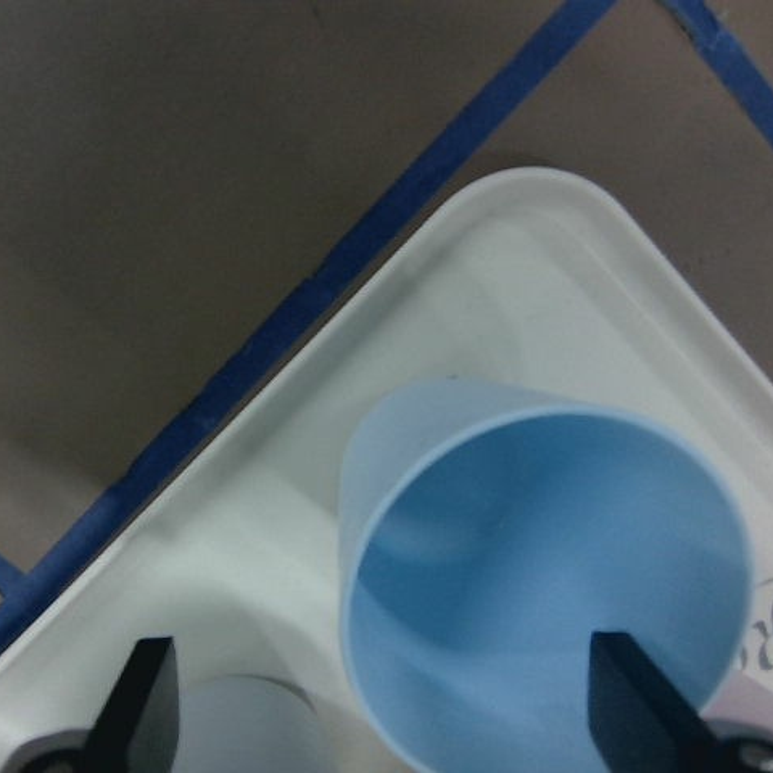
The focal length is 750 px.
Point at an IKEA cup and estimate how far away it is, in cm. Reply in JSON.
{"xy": [519, 522], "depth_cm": 21.1}
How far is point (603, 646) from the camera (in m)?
0.142
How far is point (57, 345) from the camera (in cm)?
19.9
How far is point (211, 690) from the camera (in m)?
0.214
